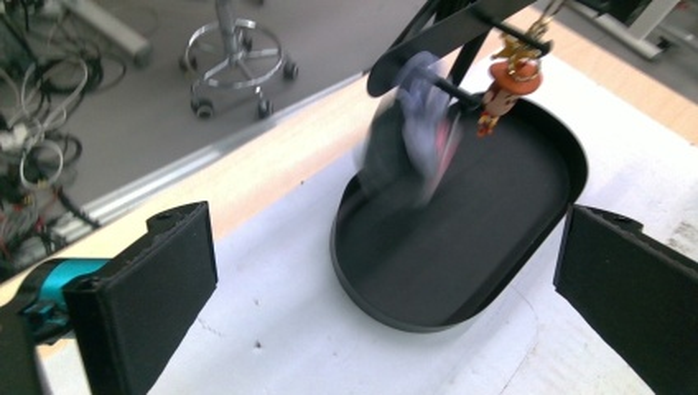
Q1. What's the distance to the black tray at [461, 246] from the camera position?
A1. roughly 13.0 inches

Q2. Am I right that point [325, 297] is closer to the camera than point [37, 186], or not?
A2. yes

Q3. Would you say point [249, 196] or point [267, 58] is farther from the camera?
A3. point [267, 58]

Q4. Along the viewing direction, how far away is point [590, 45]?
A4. roughly 21.0 inches

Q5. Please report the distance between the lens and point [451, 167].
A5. roughly 14.8 inches

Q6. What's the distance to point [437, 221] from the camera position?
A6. roughly 13.4 inches

